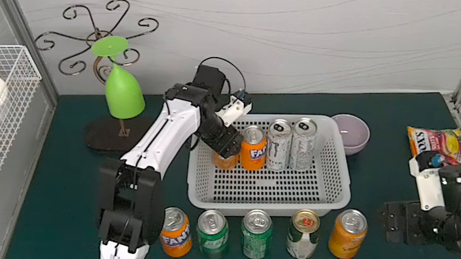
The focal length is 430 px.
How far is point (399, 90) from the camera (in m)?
1.228
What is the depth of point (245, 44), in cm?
114.4
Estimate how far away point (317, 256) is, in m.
0.924
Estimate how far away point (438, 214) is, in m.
0.647
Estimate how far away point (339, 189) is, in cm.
95.1
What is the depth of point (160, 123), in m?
0.722
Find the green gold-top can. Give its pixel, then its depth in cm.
(302, 241), 86.6 cm
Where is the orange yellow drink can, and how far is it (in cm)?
(349, 228), 87.5 cm
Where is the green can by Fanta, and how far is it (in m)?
(257, 223), 0.863 m
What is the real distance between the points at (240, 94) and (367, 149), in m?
0.362
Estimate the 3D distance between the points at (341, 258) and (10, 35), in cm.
95.1
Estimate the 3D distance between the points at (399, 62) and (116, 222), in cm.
89.9
